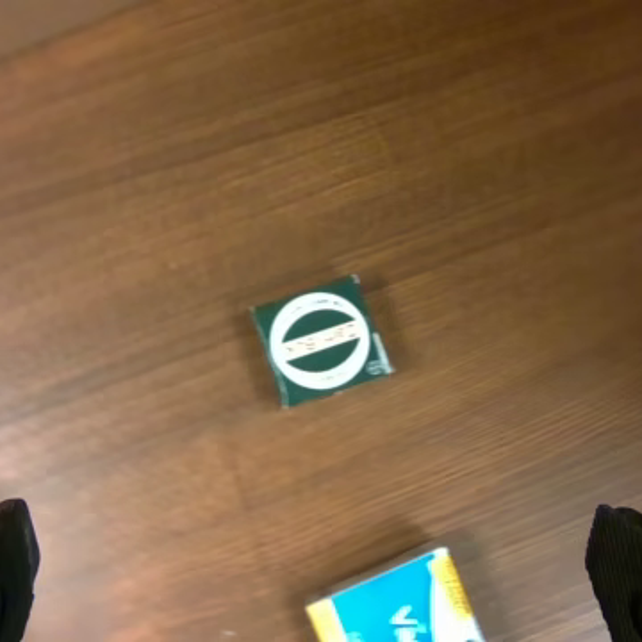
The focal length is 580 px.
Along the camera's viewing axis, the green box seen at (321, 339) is 0.33 meters out.
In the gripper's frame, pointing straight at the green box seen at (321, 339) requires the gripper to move down.
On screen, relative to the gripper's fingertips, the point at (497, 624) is lower.
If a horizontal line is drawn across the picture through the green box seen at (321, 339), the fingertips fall below it.
